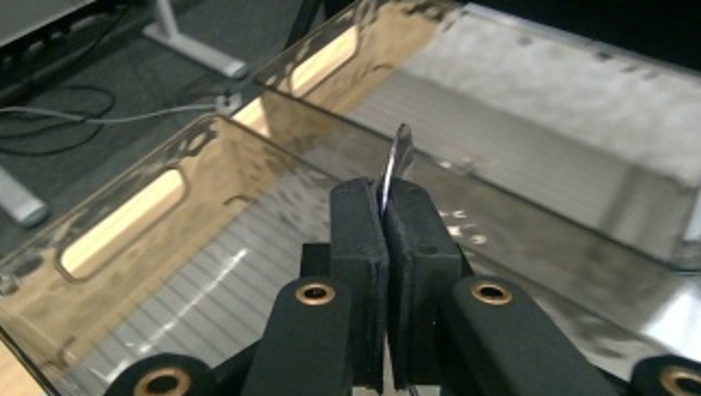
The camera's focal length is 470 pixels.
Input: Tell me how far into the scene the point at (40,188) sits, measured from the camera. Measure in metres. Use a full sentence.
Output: The depth of the point at (40,188) is 1.222 m.
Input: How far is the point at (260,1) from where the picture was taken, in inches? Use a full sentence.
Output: The point at (260,1) appears at a camera distance of 72.9 in.
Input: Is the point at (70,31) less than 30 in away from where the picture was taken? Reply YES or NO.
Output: NO
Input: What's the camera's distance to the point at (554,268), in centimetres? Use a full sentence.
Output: Seen from the camera, the point at (554,268) lies at a depth of 24.1 cm.
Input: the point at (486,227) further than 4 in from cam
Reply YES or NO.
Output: YES
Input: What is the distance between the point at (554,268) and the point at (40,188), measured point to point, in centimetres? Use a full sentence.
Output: Between the point at (554,268) and the point at (40,188), the distance is 135.7 cm.
